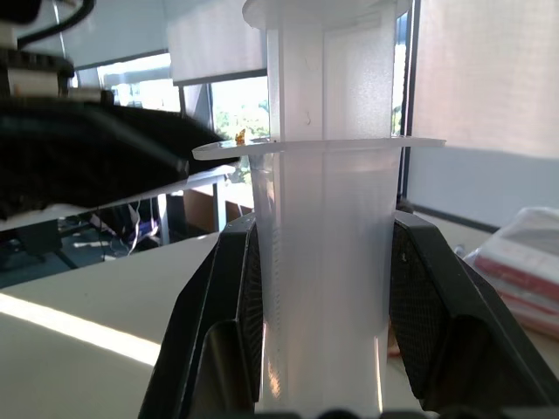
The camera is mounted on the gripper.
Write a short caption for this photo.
Robot gripper at work near sunny windows
What's the 3D distance the plunger at pixel 319,66 to point 30,182? Reply in plain English.
Somewhere around 9.4 centimetres.
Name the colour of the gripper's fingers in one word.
Black
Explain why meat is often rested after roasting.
Resting lets the juices settle back through the meat, so less is lost when it is carved.
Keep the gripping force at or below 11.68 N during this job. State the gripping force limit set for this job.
The gripping force limit is 11.68 N.
How much extra depth does point 98,318 have over point 30,182? Reply in plain English.
The gap is 31.4 centimetres.
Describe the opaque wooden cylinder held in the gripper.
It's translucent plastic, not opaque wood.
i need the depth for point 269,319
Reply in plain English.
8.8 centimetres, roughly.
Depth-wise, which is further back, point 506,88 or the plunger at pixel 319,66? Reply in plain English.
point 506,88
